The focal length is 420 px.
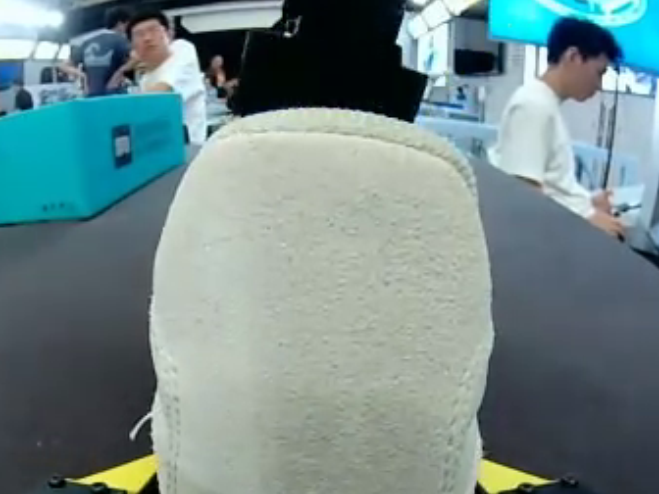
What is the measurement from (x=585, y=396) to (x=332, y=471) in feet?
0.59

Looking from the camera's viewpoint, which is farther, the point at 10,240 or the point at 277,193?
the point at 10,240

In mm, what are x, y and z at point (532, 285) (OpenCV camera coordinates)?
(161, 26, 300)

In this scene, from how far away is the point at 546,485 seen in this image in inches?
3.07

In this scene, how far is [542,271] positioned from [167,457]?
1.098ft

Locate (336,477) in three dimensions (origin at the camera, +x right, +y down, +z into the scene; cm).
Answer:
(0.1, 3.7, 6.0)

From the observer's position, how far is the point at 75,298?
0.821 feet

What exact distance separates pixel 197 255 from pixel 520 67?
5.07 m

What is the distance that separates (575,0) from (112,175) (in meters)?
1.63

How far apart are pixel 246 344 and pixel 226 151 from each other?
3.3 cm

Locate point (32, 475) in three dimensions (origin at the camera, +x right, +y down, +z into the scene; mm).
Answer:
(-118, 86, 114)

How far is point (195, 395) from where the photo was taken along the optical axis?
0.07 m

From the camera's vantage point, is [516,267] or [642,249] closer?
[516,267]

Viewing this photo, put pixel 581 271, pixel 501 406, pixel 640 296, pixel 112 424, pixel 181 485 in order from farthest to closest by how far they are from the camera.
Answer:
1. pixel 581 271
2. pixel 640 296
3. pixel 501 406
4. pixel 112 424
5. pixel 181 485

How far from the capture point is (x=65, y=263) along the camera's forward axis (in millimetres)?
306

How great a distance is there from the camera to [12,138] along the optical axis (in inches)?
14.76

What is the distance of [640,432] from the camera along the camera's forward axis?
14.7 centimetres

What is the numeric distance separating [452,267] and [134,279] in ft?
0.89

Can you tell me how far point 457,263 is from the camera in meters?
0.07

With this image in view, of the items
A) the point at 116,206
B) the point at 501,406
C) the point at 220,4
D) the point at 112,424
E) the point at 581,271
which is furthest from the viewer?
the point at 220,4

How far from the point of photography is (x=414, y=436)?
2.44 inches

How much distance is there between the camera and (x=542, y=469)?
0.440ft

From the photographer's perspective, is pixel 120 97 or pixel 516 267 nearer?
pixel 516 267
